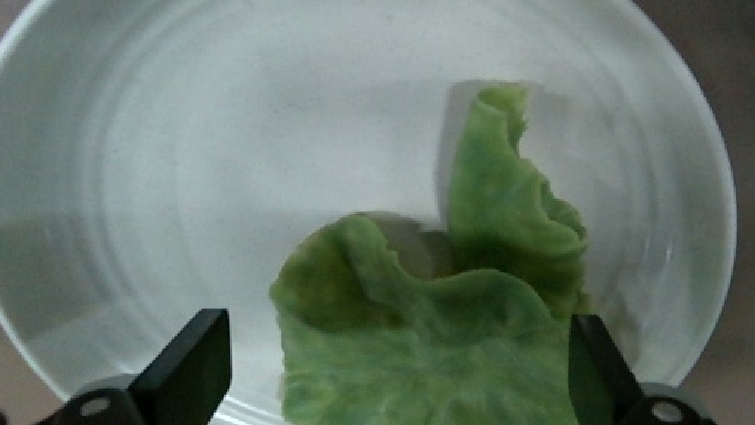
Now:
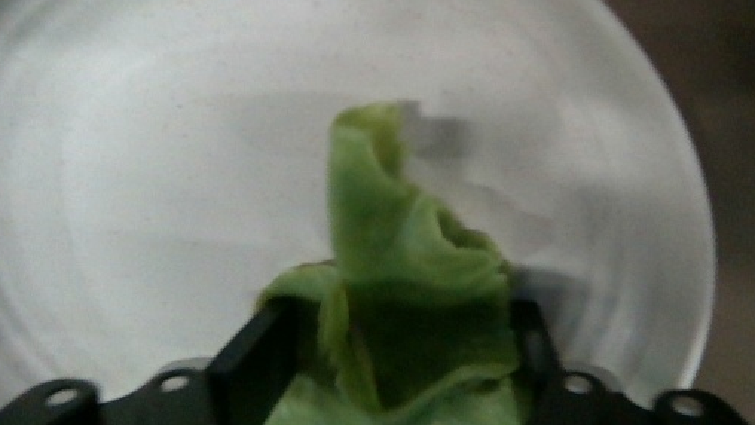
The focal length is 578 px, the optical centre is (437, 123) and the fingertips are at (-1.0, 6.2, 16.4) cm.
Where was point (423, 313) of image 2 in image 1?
[509, 264]
